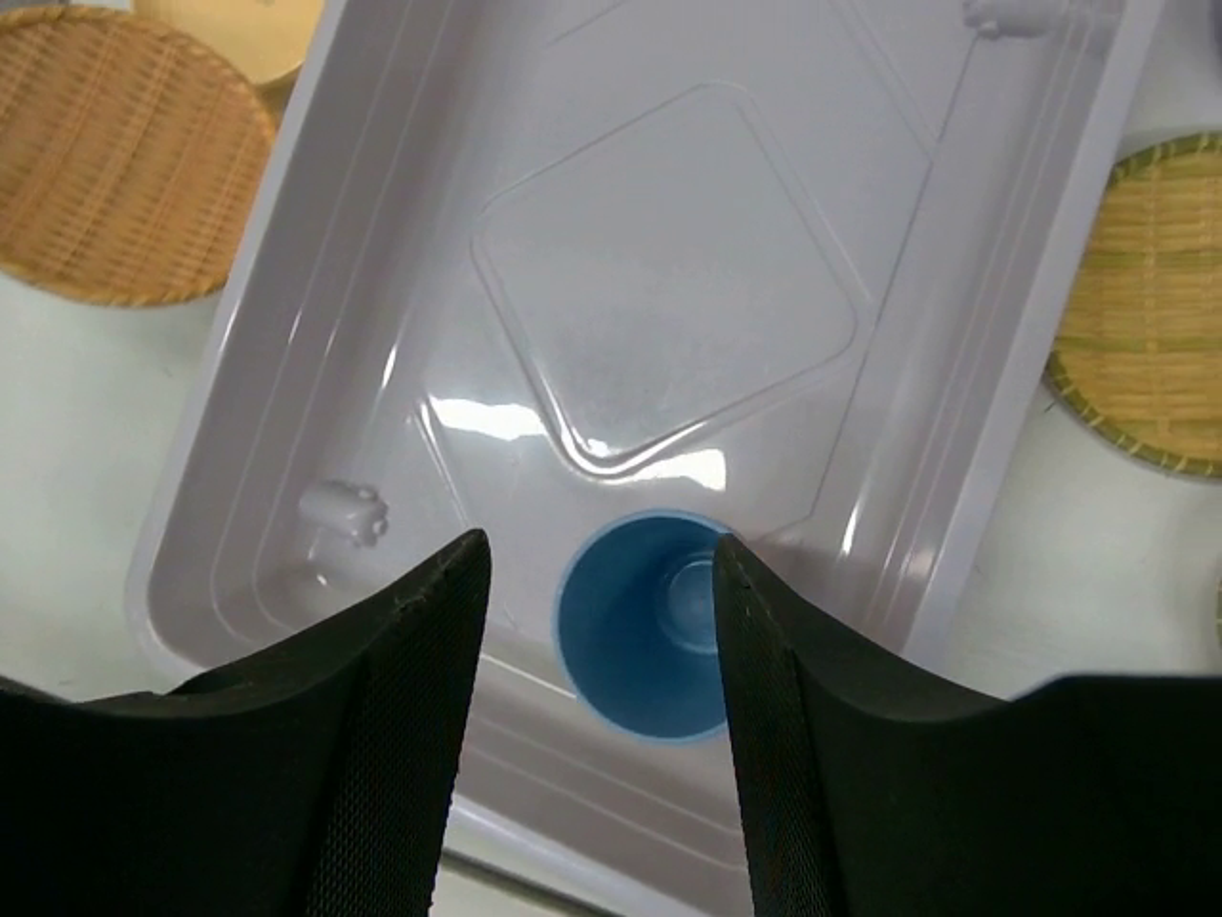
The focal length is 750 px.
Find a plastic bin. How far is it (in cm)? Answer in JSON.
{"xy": [587, 262], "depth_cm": 47.0}
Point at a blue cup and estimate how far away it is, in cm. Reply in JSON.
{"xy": [634, 631], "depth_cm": 34.2}
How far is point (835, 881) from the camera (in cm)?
6.8
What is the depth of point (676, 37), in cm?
46.9
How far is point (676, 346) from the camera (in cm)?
45.3
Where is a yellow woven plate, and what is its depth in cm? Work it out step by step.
Position in the image: (1135, 363)
Edges: (1135, 155), (1135, 455)
Apparent size = 455 − 155 = 300 px
Actual size ≈ 15.8 cm
Depth = focal length × actual size / apparent size = 750 × 15.8 / 300 = 39.5 cm
